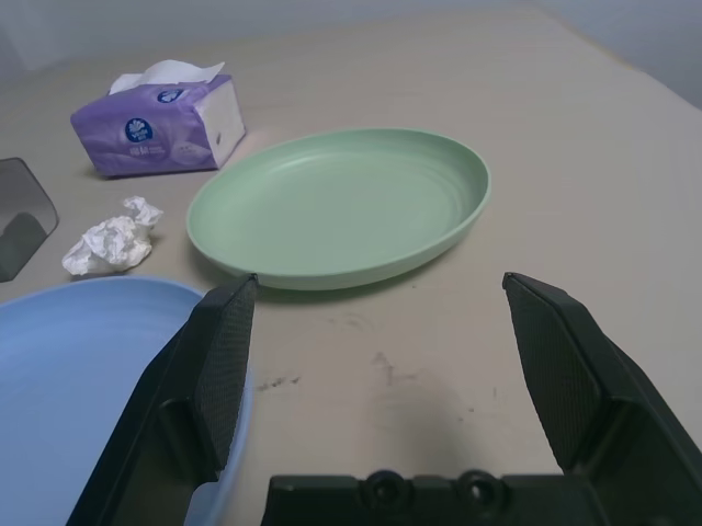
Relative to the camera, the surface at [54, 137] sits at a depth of 56.8cm.
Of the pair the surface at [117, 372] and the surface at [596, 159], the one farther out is the surface at [596, 159].
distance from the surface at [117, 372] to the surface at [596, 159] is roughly 36.6cm
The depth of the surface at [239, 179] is 33.5cm.
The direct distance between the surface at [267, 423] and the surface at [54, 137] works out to 56.6cm.
